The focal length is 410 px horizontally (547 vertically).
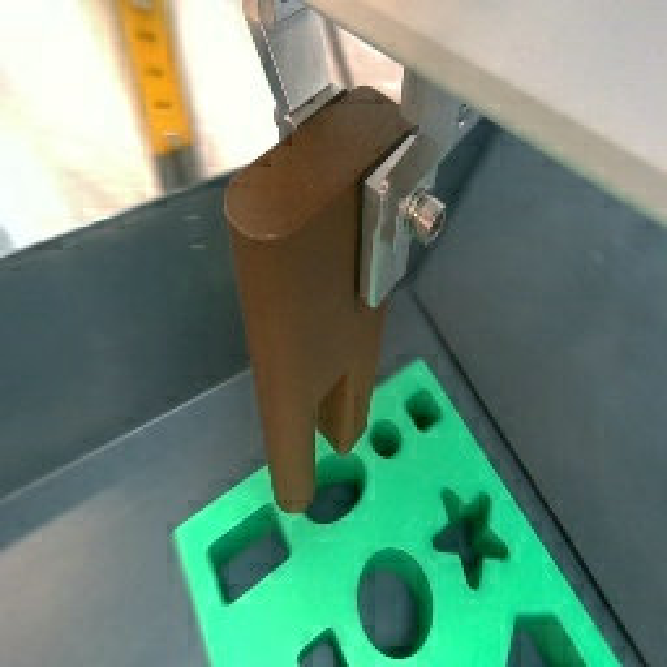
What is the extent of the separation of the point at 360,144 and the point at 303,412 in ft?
0.256

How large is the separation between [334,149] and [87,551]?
33.9cm

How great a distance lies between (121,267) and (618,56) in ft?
1.044

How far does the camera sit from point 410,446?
33.1cm

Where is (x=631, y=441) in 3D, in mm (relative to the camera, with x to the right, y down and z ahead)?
(244, 65, 321)

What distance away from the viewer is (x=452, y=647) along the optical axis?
0.879 feet

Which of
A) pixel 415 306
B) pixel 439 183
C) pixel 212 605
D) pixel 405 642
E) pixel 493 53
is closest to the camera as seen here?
pixel 493 53

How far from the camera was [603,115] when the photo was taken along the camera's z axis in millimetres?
61

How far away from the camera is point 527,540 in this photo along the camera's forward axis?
0.988ft

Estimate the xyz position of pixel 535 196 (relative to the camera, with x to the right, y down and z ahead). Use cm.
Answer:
(20.0, -9.8, 38.5)

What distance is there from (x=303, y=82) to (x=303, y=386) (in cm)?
7.7

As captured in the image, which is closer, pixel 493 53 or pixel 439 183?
pixel 493 53

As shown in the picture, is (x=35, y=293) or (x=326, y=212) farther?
(x=35, y=293)

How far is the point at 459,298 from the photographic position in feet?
1.404

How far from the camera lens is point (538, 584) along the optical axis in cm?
28.8

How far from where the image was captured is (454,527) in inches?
13.62

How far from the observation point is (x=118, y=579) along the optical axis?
1.058ft

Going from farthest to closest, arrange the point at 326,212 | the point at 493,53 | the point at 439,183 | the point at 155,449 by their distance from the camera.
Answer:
the point at 439,183 → the point at 155,449 → the point at 326,212 → the point at 493,53

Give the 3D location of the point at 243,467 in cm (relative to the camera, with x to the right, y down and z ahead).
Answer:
(-7.5, 9.2, 36.9)

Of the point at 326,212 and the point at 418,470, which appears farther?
the point at 418,470

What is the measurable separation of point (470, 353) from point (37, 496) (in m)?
0.413

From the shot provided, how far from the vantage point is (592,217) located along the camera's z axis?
0.353 metres

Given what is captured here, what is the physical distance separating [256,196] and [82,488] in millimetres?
337
